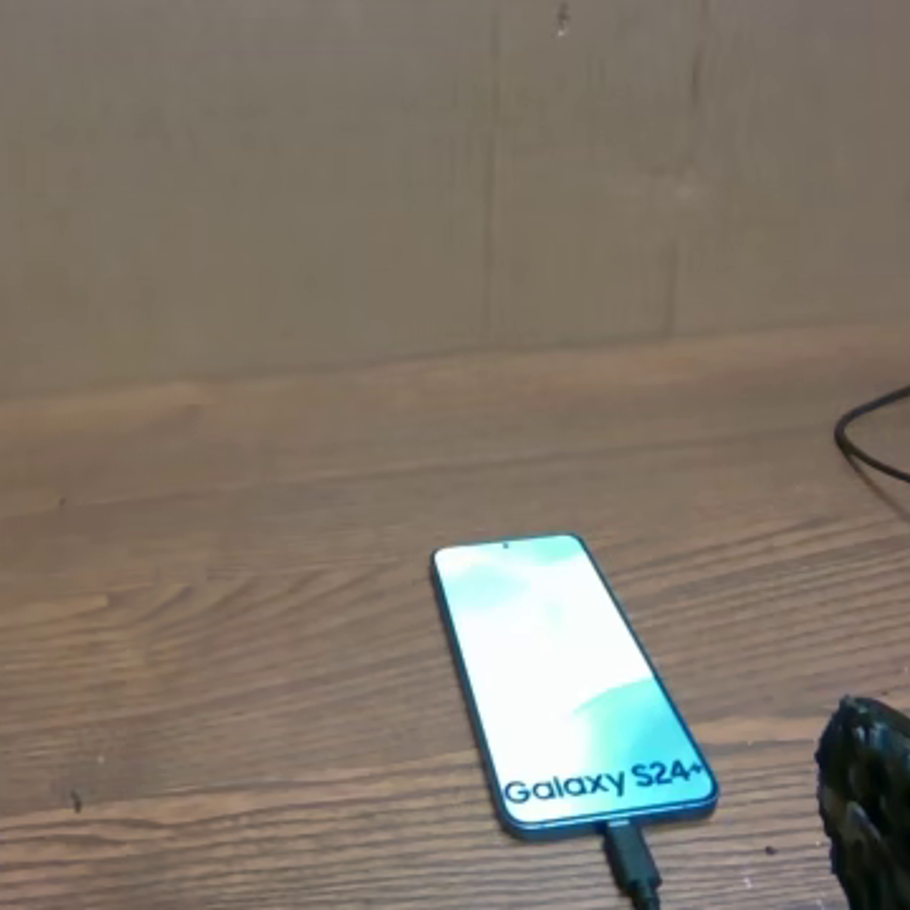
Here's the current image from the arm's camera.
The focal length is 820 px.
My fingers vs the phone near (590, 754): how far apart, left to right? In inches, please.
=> right 3.1 inches
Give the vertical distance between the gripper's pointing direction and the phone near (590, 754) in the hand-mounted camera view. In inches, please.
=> down 6.0 inches
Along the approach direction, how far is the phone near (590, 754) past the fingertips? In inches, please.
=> 5.7 inches
